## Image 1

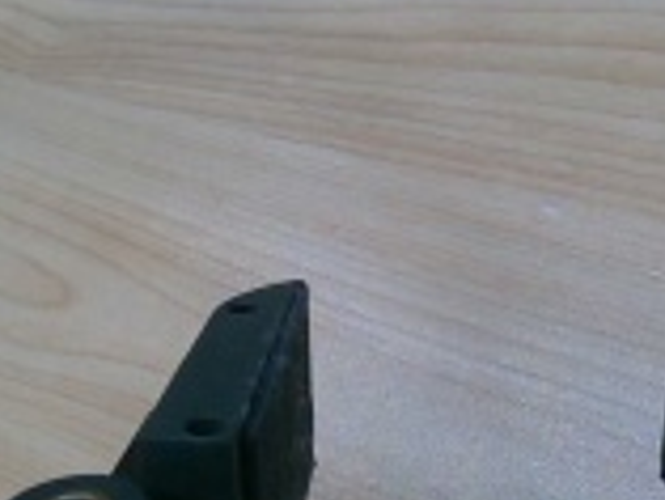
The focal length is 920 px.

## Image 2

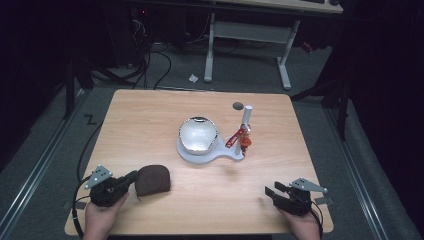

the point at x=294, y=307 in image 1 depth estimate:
98 millimetres
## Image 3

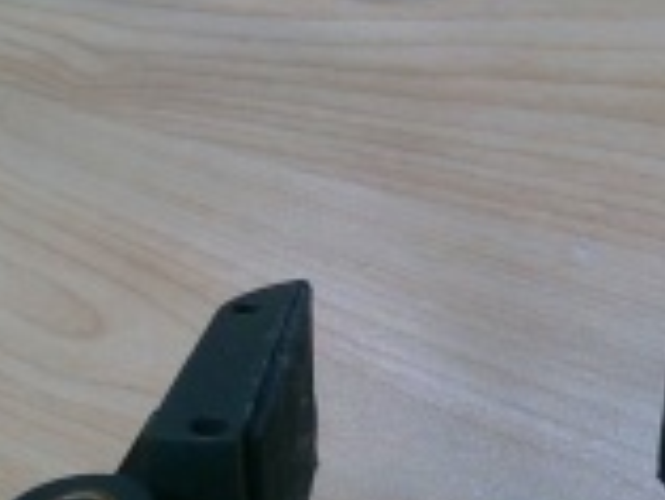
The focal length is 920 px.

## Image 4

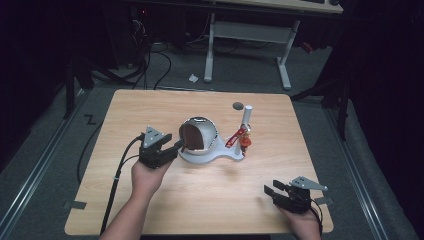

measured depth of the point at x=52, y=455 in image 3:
154 millimetres
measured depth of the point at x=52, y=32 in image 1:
229 millimetres
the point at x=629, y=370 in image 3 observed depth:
135 millimetres
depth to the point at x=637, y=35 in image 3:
185 millimetres
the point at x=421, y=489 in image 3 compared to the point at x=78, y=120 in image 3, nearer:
the point at x=421, y=489 in image 3
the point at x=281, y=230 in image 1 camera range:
168 millimetres
